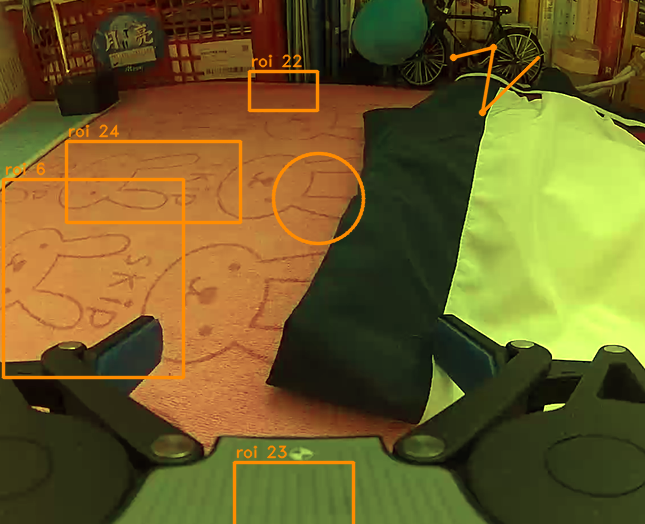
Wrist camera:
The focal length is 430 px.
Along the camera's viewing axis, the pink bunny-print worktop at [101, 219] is 0.246 m out.
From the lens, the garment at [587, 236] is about 0.173 m away.
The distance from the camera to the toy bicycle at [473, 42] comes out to 0.378 m.
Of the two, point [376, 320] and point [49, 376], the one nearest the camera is point [49, 376].
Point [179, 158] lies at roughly 0.300 m from the camera.
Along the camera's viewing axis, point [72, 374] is 0.079 m out.
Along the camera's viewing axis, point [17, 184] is 0.288 m out.
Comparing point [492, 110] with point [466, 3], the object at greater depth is point [466, 3].
